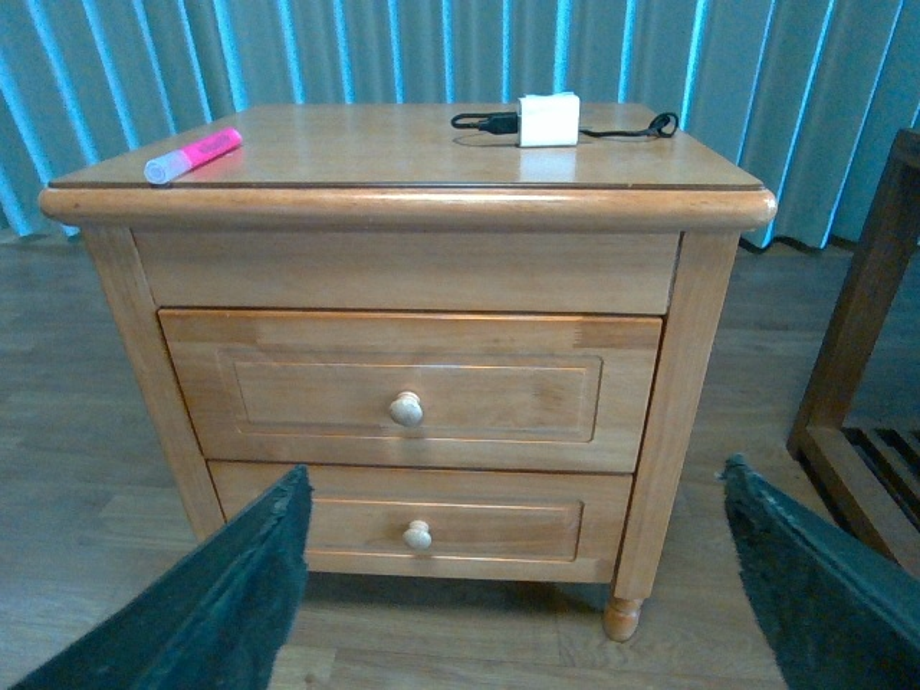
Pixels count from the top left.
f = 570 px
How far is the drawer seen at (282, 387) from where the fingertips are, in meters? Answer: 0.379
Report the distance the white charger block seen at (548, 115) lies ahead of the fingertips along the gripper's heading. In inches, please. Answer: 16.2
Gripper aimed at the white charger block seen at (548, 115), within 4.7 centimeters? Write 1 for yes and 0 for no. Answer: 0
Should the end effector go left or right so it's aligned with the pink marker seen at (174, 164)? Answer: left
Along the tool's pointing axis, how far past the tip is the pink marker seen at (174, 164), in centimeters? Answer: 31.5
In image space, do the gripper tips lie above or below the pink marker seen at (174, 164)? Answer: below
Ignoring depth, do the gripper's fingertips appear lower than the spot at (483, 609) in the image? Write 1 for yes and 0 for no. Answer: 0
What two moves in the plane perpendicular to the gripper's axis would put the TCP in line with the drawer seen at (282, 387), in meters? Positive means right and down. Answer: -0.150, 0.180
